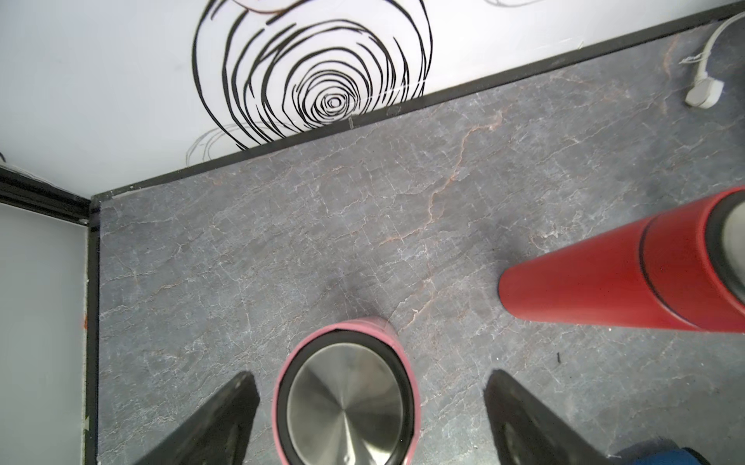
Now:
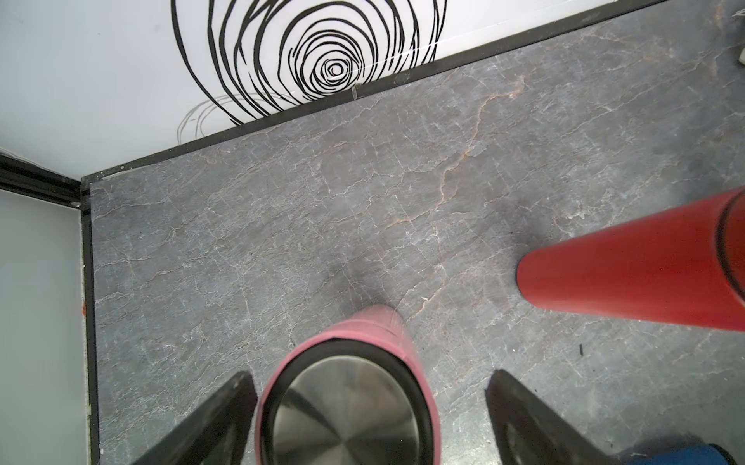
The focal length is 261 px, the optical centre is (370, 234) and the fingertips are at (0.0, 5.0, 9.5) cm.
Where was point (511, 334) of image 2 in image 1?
[494, 343]
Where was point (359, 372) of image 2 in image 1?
[357, 356]
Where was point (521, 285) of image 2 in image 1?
[503, 298]
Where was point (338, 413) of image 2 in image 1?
[339, 388]
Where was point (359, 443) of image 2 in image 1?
[357, 413]
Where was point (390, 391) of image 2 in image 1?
[381, 371]
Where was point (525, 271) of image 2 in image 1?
[505, 284]
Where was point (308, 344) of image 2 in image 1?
[315, 334]
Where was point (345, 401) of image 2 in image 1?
[345, 379]
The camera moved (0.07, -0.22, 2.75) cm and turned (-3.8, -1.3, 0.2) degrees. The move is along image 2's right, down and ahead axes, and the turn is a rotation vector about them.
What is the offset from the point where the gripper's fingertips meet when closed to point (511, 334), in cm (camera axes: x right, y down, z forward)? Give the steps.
In image 1: (494, 343)
Lens distortion: small, but non-square pixels can throw off triangulation
Depth: about 28.9 cm
Right of the camera: about 15.7 cm
Down from the camera: about 10.4 cm
From the fingertips = (right, down, depth) - fingertips = (15.7, 10.4, 28.9) - (0.0, 5.0, 9.5) = (15.7, 5.4, 19.4) cm
Between the fingers? no
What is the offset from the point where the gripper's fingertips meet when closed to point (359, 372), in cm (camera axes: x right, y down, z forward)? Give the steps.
In image 1: (357, 356)
Lens distortion: small
Corrected for the turn = (357, 356) rotated by (3.8, 1.3, -0.2) degrees = (364, 335)
Parallax in y = 335 - 372 = -37 px
Pixels from centre = 335 - 234 = 101 px
Depth = (focal length * move down - pixels from centre * move ahead) / parallax = (261 * (-0.22) - 101 * 2.75) / (-37) = (-57.42 - 277.75) / (-37) = -335.17 / (-37) = 9.1 cm
Right of the camera: about -0.4 cm
Down from the camera: about 4.5 cm
From the fingertips = (right, down, depth) - fingertips = (-0.4, 4.5, 9.1) - (0.0, 5.0, 9.5) = (-0.4, -0.5, -0.4) cm
Between the fingers? yes
